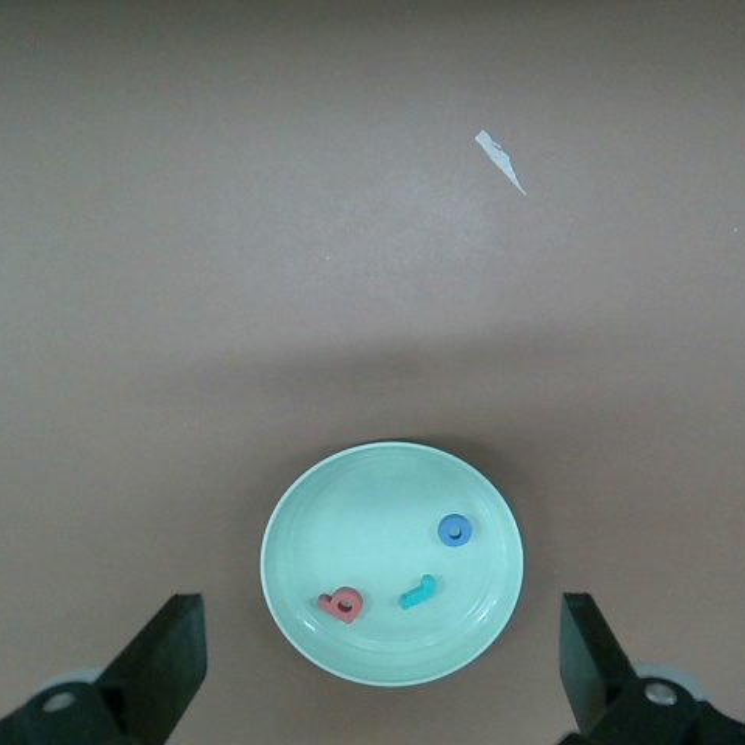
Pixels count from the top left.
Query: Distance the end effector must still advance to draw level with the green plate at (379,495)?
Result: 11.8 in more.
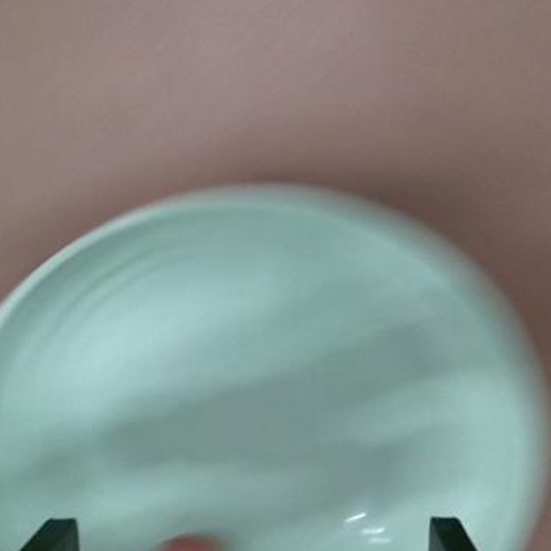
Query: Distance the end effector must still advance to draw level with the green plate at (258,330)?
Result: 1.8 in more.
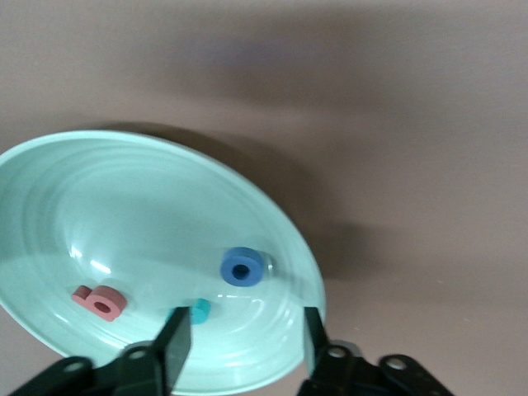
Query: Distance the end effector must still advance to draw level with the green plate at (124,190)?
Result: 0.5 in more.
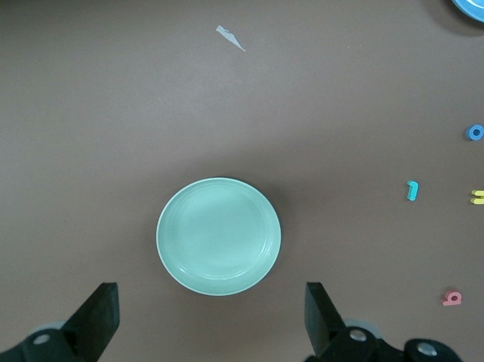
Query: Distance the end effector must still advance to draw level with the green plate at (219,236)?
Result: 14.0 in more.
